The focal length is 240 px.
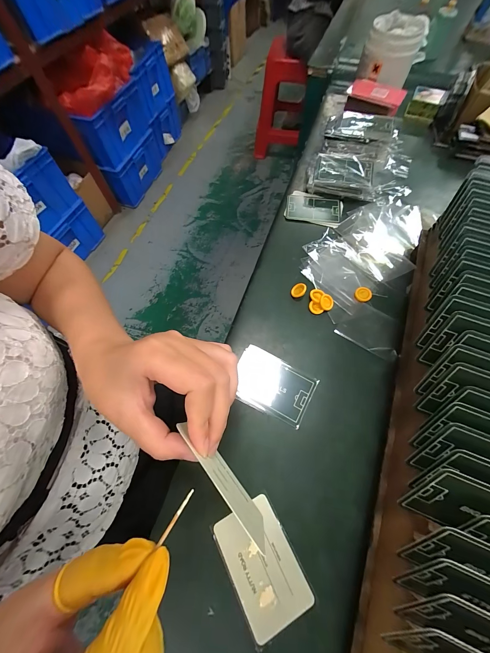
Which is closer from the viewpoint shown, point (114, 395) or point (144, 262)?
point (114, 395)

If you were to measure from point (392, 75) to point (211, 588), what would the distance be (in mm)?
805

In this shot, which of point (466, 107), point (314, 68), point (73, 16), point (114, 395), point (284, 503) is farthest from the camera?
point (73, 16)

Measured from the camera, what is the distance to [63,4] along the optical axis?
881mm

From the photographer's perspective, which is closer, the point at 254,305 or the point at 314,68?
the point at 254,305

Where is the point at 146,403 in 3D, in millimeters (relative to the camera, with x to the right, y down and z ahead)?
(-68, 53, 166)

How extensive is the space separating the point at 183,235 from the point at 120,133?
545mm

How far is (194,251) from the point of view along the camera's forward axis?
1311 mm

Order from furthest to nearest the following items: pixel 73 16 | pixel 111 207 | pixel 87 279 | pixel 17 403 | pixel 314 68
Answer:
pixel 111 207 → pixel 73 16 → pixel 314 68 → pixel 87 279 → pixel 17 403

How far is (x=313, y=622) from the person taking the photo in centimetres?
19.1

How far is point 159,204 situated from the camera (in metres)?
1.469

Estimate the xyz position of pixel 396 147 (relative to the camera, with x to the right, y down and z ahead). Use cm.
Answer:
(25.0, -29.6, 39.9)

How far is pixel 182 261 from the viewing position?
50.63 inches

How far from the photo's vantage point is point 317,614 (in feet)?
0.633

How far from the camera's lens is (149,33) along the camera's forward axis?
1.409 meters

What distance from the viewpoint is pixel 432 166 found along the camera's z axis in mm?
424

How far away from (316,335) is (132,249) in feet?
4.263

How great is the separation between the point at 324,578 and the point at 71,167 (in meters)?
1.739

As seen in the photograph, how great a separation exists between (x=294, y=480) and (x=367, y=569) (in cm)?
7.8

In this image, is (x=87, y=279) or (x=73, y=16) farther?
(x=73, y=16)

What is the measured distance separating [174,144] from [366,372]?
1991 millimetres

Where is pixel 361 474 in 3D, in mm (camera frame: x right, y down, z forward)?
(112, 143, 232)

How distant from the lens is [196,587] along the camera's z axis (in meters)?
0.202
